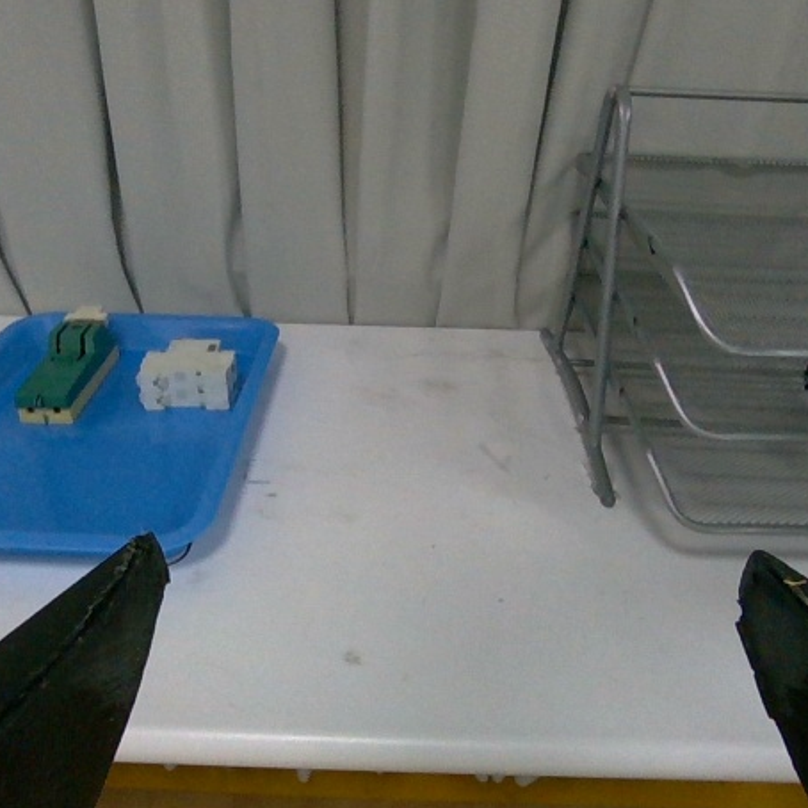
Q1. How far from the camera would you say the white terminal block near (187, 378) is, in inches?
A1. 23.8

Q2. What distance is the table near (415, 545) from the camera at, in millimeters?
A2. 480

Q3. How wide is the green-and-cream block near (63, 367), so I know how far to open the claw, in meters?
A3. 0.057

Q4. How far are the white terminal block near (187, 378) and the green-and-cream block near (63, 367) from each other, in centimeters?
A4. 11.5

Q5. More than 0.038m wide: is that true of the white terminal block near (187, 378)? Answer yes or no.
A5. yes

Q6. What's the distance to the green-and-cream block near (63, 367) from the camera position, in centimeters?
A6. 62.0

